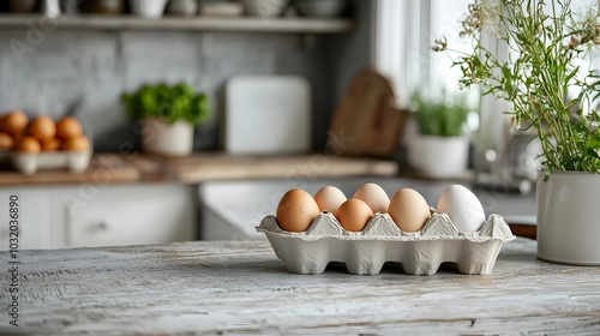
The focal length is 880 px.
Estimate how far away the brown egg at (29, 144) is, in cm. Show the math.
Endpoints: (17, 146), (41, 146)
Actual size ~ 8.3 cm
Apparent size = 41 - 17 = 24 px
Distance from the camera = focal length * actual size / apparent size = 880 * 8.3 / 24 = 304.3 cm
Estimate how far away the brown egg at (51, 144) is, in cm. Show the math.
Endpoints: (41, 144), (61, 144)
Actual size ~ 7.0 cm
Apparent size = 61 - 41 = 20 px
Distance from the camera = focal length * actual size / apparent size = 880 * 7.0 / 20 = 308.0 cm
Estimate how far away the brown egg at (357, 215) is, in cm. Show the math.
Endpoints: (337, 215), (373, 215)
Actual size ~ 5.2 cm
Apparent size = 373 - 337 = 36 px
Distance from the camera = focal length * actual size / apparent size = 880 * 5.2 / 36 = 127.1 cm
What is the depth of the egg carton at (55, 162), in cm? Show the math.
Endpoints: (12, 163), (90, 161)
Actual size ~ 27.3 cm
Apparent size = sqrt((90 - 12)**2 + (163 - 161)**2) = 78 px
Distance from the camera = focal length * actual size / apparent size = 880 * 27.3 / 78 = 308.0 cm
